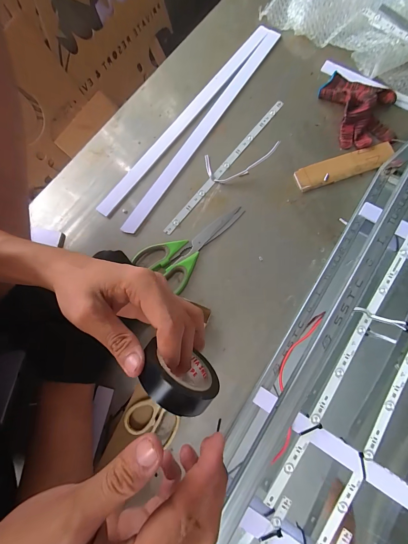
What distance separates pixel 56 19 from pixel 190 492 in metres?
1.327

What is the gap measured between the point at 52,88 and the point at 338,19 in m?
0.990

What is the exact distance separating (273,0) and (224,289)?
63.2 cm

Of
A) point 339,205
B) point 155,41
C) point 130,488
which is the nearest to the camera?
point 130,488

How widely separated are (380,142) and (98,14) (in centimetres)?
115.1

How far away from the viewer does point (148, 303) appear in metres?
0.191

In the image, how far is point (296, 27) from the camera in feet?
1.854

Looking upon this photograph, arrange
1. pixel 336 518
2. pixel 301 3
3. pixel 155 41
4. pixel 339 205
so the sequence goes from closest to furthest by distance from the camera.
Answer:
1. pixel 336 518
2. pixel 339 205
3. pixel 301 3
4. pixel 155 41

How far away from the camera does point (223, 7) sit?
1.979ft

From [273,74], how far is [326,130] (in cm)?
17.1

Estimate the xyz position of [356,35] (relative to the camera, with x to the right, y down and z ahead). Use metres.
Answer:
(0.304, -0.471, 0.537)

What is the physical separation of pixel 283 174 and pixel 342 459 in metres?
0.470

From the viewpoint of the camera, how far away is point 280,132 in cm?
52.7

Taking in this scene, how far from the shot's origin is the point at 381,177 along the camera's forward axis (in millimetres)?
488

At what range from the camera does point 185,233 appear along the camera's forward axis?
493 millimetres

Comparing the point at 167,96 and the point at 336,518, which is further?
the point at 167,96

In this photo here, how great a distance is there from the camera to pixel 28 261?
0.225 m

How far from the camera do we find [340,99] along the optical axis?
528mm

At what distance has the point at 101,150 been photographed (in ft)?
1.761

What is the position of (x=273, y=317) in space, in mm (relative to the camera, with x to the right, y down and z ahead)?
(118, 77, 457)

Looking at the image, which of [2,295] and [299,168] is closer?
[2,295]

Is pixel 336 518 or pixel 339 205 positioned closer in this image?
pixel 336 518

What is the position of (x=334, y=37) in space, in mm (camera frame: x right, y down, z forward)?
(263, -472, 541)
